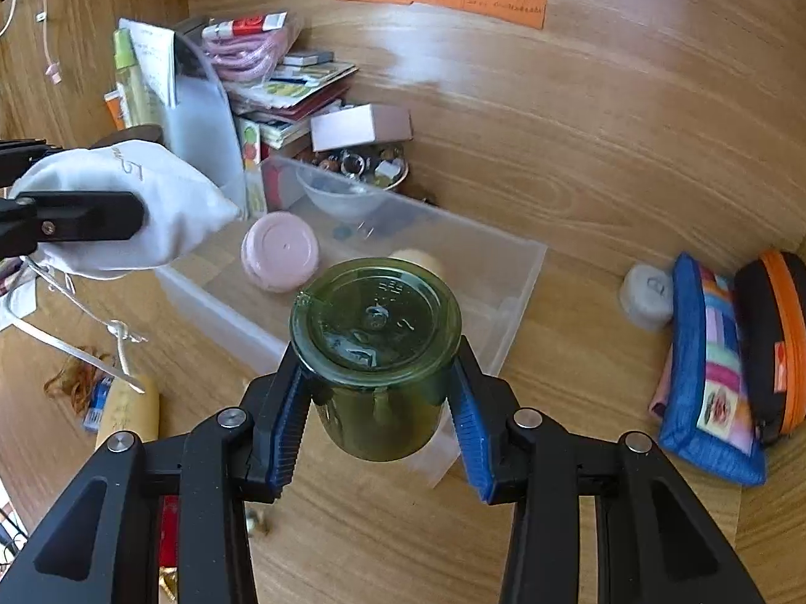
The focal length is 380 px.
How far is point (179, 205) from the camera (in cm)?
13.1
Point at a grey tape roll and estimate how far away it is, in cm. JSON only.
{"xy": [647, 297], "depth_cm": 28.0}
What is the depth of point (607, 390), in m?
0.244
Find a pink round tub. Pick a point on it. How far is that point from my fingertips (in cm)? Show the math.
Where the fingertips would meet: at (379, 357), depth ~ 12.9 cm
Pink round tub: at (281, 253), depth ~ 28.3 cm
Ahead = object depth - fingertip depth = 28.3 - 12.9 = 15.4 cm
Right of the fingertips ~ -7.4 cm
Down from the fingertips ~ -3.5 cm
Total distance = sqrt(ahead**2 + right**2 + down**2) = sqrt(15.4**2 + (-7.4)**2 + (-3.5)**2) = 17.4 cm
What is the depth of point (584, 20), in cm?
22.7
